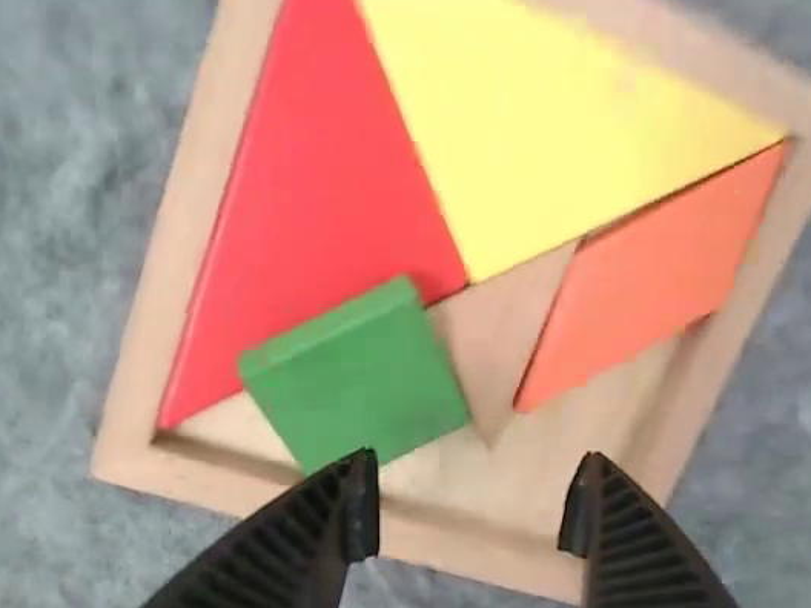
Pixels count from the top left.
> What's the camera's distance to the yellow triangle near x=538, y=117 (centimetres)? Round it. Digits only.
13
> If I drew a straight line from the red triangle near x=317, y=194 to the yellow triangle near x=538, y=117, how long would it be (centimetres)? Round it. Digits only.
4
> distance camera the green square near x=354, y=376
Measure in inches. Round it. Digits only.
5
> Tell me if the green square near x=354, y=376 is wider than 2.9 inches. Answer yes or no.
no
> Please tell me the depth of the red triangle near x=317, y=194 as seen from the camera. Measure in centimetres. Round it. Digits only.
13
